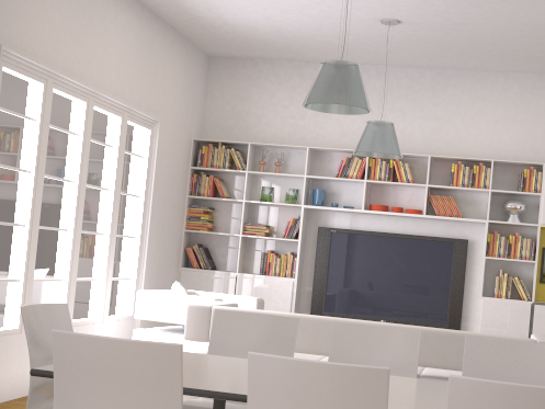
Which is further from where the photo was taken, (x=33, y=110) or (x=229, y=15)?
(x=229, y=15)

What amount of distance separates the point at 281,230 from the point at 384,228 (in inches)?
46.1

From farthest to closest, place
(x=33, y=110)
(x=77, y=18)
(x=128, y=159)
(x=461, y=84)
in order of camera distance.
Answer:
(x=461, y=84) → (x=128, y=159) → (x=77, y=18) → (x=33, y=110)

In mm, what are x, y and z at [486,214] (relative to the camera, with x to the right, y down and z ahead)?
(2336, 108, 10564)

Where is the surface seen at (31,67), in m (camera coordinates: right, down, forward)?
(-1.76, -1.00, 7.15)

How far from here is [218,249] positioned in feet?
36.7

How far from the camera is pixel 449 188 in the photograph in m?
10.4

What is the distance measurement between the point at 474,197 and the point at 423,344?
433cm

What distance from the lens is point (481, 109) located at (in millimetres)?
10740

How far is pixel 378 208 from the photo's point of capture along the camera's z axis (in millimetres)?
10577

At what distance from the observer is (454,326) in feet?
34.3

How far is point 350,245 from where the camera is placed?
35.4ft

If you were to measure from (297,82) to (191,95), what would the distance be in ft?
4.11

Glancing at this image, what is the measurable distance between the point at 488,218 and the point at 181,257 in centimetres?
342

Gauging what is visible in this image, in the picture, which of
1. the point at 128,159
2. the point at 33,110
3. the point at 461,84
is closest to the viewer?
the point at 33,110

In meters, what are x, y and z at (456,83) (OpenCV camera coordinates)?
(2.06, -1.34, 10.82)

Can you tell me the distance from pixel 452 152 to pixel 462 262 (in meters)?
1.24

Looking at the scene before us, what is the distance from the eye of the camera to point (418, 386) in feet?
14.3

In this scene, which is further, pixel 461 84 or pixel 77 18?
pixel 461 84

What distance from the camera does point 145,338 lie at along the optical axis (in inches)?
334

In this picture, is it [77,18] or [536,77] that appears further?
[536,77]

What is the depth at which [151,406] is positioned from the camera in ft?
10.9

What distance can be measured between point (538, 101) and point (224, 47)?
352cm
